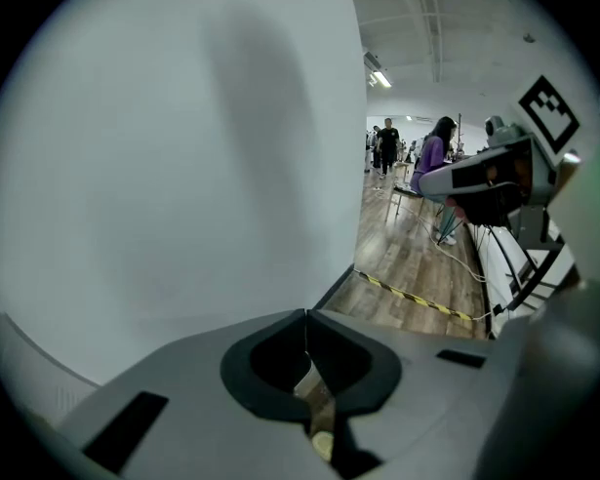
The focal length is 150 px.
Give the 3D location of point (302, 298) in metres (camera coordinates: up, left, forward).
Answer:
(-0.265, -0.012, 0.645)

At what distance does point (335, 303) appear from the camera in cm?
88.9

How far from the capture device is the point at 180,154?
0.579 ft

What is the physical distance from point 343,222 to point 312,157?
38.3 centimetres

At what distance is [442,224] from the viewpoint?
4.466 feet

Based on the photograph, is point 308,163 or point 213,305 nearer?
point 213,305

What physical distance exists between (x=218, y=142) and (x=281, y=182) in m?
0.167

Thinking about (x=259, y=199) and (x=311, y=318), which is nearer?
(x=311, y=318)

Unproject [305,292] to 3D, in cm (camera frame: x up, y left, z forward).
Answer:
(-23.7, -2.6, 64.6)

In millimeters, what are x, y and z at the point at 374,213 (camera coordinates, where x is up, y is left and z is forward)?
(391, -1076, 1979)

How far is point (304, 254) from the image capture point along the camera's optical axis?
52.7 centimetres

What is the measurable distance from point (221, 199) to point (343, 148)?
459 millimetres

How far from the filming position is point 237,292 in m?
0.358

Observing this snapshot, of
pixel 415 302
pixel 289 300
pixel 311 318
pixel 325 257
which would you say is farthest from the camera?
pixel 415 302

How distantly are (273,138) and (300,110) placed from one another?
0.382 feet

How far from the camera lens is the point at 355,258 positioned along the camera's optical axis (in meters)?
1.244

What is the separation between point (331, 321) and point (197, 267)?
0.933 ft

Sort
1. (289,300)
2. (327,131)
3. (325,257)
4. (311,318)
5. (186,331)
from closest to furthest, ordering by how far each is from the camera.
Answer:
1. (311,318)
2. (186,331)
3. (327,131)
4. (289,300)
5. (325,257)

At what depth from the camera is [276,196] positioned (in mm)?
347

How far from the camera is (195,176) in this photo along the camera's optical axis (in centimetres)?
20.7

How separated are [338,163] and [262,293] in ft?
1.664

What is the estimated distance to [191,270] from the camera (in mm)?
253

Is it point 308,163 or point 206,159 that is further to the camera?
point 308,163
